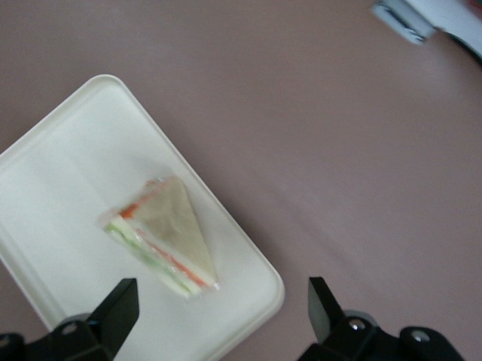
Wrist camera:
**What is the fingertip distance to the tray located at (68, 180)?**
around 12.8 inches

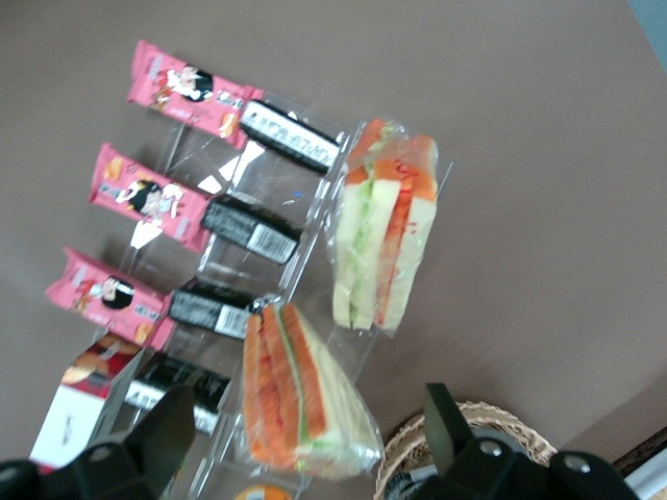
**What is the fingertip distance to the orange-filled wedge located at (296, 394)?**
around 3.0 inches

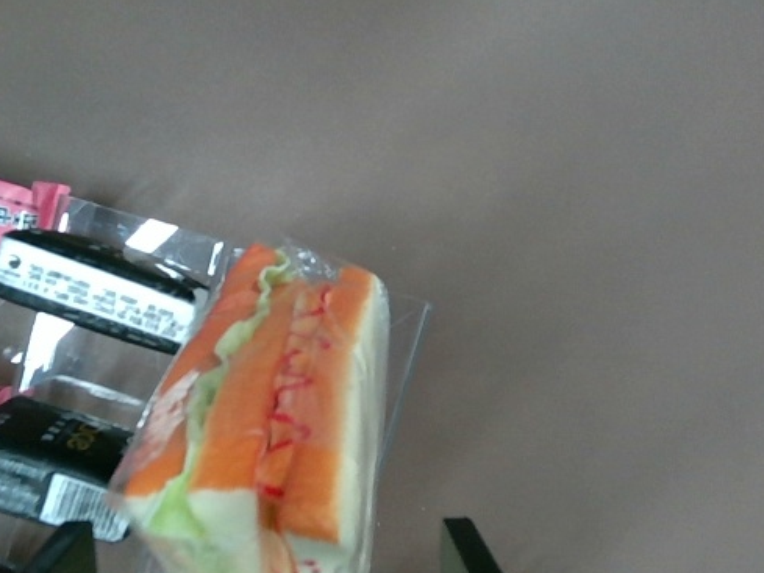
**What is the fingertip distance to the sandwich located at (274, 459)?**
around 1.8 inches

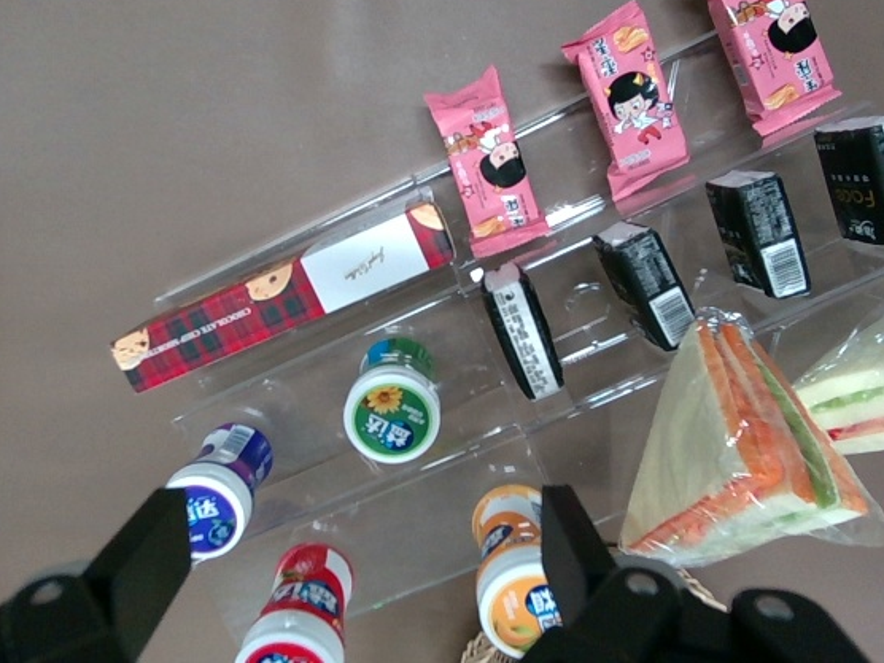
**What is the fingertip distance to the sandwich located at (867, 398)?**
around 11.8 inches

